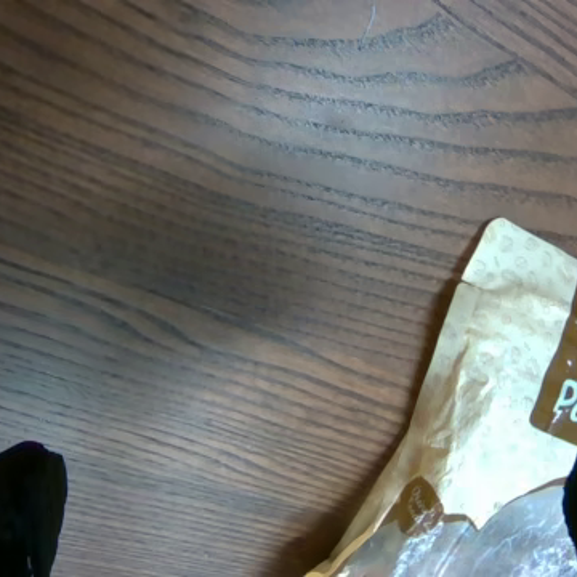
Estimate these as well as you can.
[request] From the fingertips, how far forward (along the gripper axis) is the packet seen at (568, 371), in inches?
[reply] 3.6 in
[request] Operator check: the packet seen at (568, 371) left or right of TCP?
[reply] right
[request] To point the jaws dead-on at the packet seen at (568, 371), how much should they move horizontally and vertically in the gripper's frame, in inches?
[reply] right 3.9 in; down 1.6 in
